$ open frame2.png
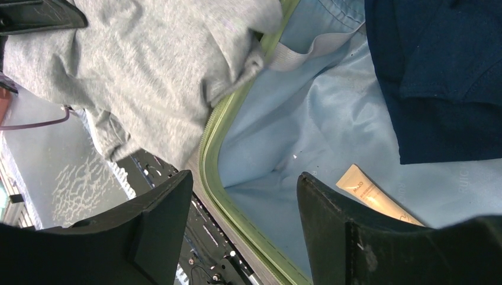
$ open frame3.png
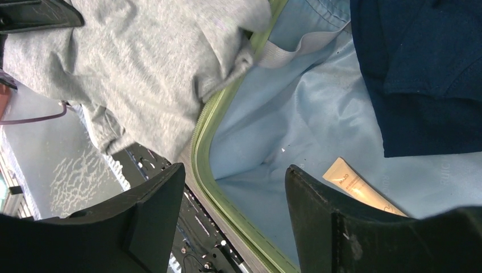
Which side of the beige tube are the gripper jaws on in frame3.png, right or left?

Left.

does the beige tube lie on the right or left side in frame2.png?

Right.

